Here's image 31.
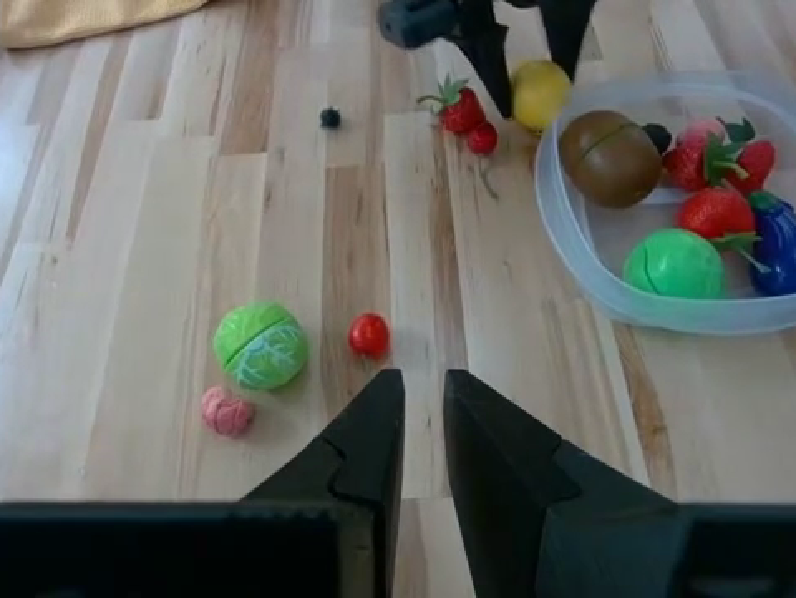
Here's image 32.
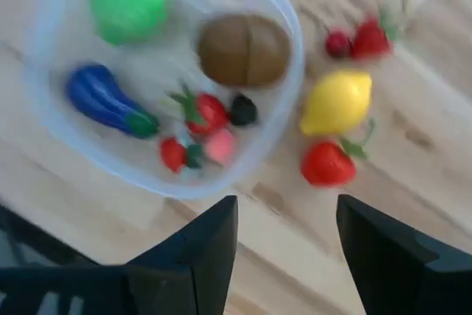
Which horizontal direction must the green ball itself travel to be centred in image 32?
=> right
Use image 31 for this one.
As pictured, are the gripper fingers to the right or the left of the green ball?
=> left
